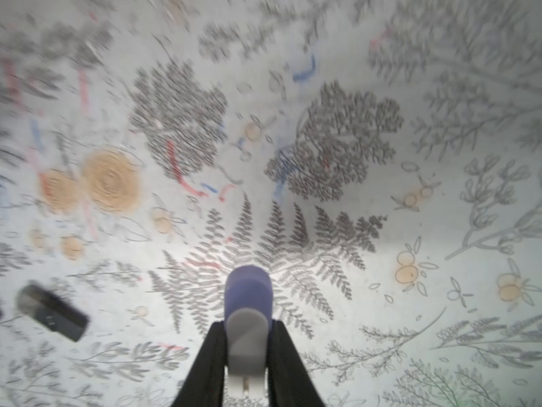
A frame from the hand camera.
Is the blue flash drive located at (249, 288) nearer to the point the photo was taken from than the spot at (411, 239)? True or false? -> True.
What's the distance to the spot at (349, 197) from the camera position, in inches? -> 5.5 inches.
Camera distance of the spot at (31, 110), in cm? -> 12.9 centimetres.
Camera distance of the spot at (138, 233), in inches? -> 5.8 inches.
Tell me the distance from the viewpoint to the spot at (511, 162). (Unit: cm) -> 13.4 centimetres.
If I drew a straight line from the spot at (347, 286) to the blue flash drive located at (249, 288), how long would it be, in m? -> 0.093 metres.
